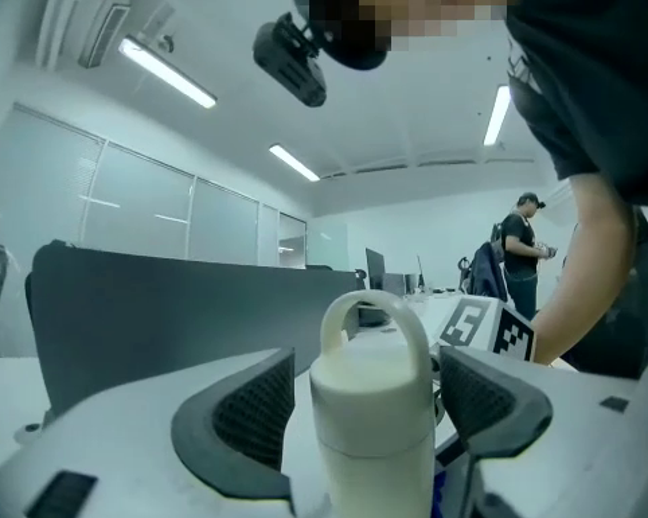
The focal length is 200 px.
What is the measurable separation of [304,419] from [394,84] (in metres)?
3.155

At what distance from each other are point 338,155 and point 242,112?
1895 millimetres

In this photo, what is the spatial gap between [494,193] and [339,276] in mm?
4175

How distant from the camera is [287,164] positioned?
396.2 centimetres

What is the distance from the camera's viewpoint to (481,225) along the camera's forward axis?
3.049 meters

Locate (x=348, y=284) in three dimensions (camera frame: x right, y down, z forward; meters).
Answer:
(0.086, 0.091, 0.711)

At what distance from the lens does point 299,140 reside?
3.469 m

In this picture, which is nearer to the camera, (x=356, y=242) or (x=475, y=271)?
(x=475, y=271)

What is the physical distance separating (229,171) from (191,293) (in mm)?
3165

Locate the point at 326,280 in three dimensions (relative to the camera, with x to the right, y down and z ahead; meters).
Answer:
(0.005, 0.061, 0.576)

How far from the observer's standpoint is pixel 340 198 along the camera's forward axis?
4.507 meters

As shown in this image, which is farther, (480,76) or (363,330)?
(480,76)

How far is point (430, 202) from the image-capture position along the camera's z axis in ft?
11.698

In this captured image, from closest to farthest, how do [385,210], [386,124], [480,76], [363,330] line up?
1. [363,330]
2. [480,76]
3. [386,124]
4. [385,210]

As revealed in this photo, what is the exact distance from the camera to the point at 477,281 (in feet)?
3.656

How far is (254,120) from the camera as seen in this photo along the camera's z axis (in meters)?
2.951

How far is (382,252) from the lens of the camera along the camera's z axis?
3934 millimetres

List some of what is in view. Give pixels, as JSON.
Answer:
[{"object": "bottle", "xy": [370, 450]}]
